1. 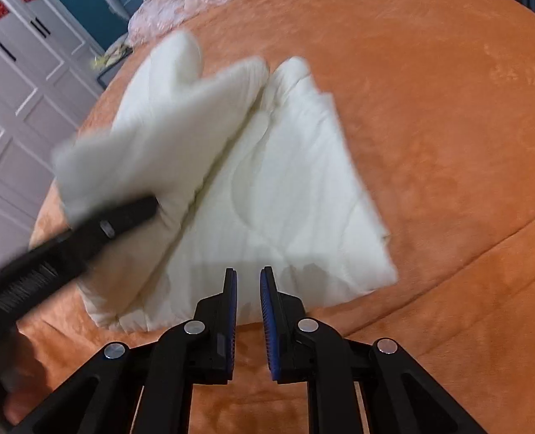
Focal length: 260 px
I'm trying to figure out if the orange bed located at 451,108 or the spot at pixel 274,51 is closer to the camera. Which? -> orange bed located at 451,108
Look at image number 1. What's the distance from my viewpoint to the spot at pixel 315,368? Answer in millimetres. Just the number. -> 62
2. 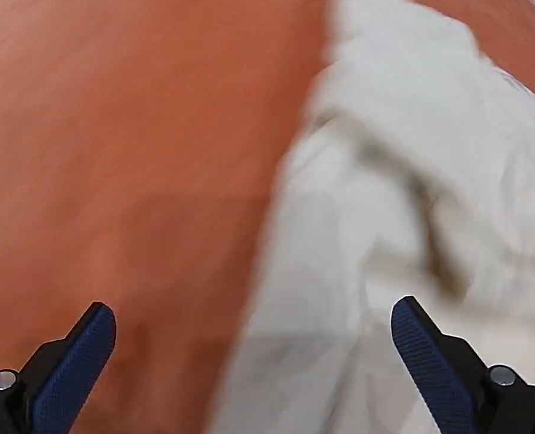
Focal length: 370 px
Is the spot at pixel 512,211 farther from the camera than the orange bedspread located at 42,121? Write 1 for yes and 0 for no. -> 1
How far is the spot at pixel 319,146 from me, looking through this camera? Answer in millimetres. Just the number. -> 179
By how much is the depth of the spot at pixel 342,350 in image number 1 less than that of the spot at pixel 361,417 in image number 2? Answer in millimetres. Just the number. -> 67
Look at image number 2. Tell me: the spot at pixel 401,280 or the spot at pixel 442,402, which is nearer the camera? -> spot at pixel 442,402
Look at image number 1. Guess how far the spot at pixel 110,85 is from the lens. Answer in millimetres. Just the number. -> 886
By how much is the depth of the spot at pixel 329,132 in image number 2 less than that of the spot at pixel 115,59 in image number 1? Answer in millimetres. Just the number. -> 1197
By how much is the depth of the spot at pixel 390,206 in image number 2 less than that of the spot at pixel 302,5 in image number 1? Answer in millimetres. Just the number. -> 365
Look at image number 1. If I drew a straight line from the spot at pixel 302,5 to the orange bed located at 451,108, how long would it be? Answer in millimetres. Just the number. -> 581
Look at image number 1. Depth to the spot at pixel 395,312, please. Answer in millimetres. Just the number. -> 160
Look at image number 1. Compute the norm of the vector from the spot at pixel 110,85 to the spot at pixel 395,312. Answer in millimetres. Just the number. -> 1256
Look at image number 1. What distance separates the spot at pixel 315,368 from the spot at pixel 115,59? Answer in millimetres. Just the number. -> 2089
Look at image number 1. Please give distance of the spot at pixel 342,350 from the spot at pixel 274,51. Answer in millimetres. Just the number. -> 521
